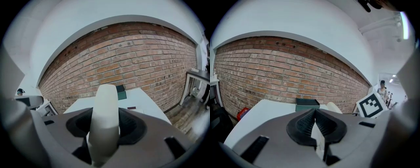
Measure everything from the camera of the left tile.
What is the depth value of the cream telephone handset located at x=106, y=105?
3.4 inches
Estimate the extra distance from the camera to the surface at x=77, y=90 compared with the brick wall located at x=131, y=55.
8.7 inches
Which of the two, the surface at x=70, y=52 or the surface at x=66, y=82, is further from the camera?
the surface at x=66, y=82
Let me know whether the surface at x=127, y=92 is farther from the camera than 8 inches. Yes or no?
yes
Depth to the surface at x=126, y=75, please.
18.4 inches
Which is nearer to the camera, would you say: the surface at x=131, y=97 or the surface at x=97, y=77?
the surface at x=131, y=97
